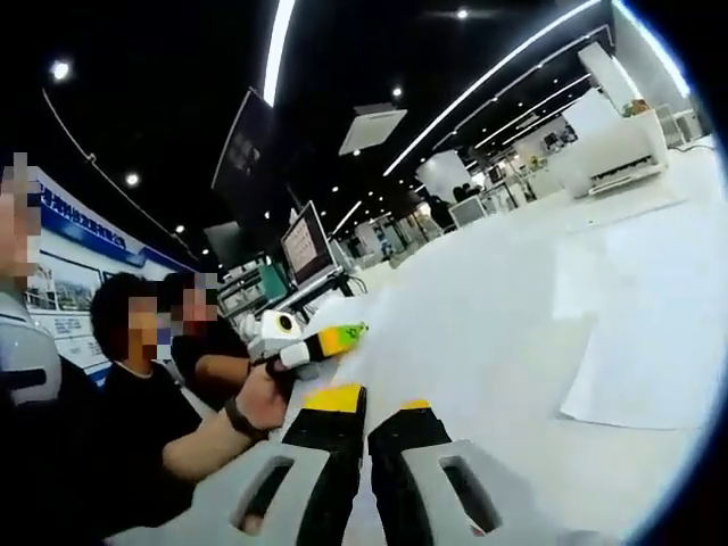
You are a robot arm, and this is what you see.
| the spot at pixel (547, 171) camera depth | 353 centimetres. |
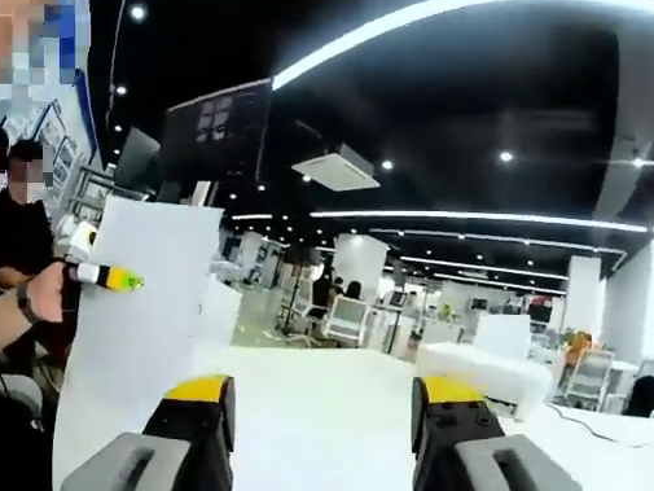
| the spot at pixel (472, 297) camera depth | 515 centimetres. |
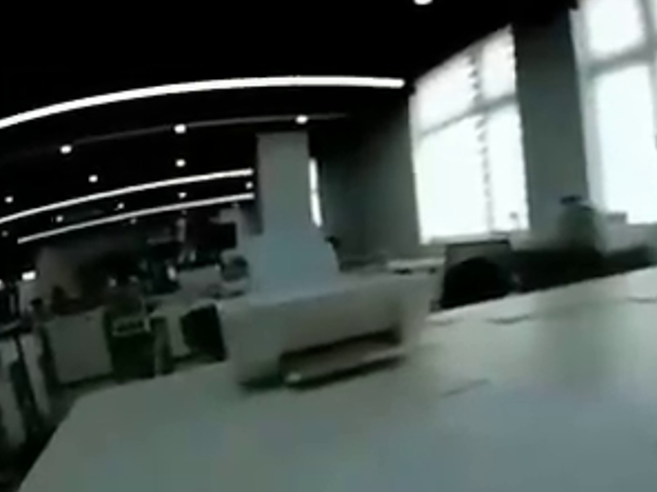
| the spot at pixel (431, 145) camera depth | 468 centimetres. |
